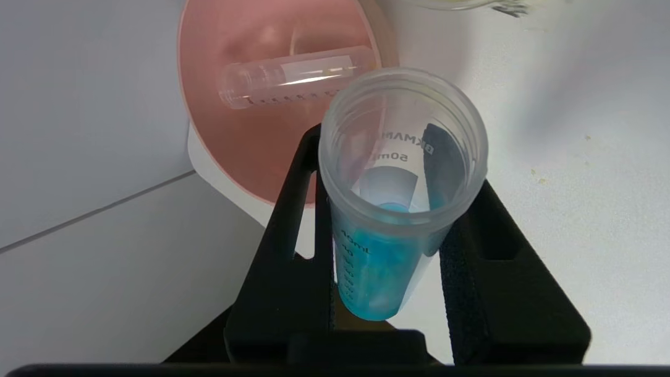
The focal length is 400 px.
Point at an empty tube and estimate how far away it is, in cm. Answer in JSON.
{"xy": [296, 77], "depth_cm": 24.9}
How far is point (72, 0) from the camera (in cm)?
24.5
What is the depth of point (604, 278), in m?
0.233
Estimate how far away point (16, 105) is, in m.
0.248
